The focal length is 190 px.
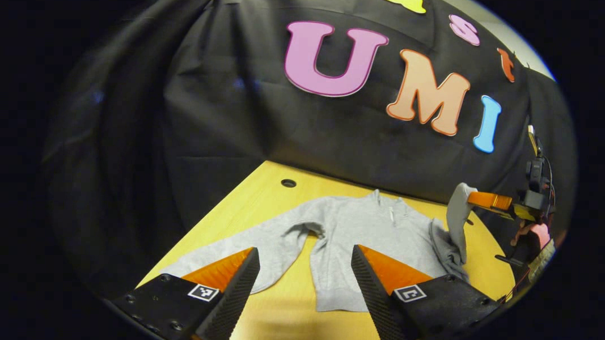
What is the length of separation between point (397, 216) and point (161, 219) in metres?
0.860

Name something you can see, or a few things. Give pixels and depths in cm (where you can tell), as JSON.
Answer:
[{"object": "grey zip-neck sweatshirt", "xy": [364, 237], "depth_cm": 40.1}, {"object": "yellow wooden table", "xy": [286, 327]}]

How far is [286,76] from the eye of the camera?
0.533 metres

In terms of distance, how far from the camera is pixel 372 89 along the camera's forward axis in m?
0.502

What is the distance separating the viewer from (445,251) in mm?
329

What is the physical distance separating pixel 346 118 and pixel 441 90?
39.2 centimetres

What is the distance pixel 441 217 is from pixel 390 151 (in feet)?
1.239

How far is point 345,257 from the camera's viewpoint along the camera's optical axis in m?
0.323

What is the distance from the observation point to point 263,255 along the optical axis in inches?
11.78

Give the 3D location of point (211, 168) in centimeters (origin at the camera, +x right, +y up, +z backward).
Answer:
(-35.3, 0.7, -64.3)

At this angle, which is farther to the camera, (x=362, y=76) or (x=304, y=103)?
(x=304, y=103)

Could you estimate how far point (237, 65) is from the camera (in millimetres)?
513

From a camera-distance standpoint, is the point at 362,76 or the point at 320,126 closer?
the point at 362,76

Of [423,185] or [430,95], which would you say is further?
[423,185]

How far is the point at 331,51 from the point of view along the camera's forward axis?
0.463 metres

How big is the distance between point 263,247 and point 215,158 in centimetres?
46.4

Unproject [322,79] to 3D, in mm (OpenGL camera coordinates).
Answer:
(63, 331, -516)

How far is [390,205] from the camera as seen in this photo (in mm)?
537
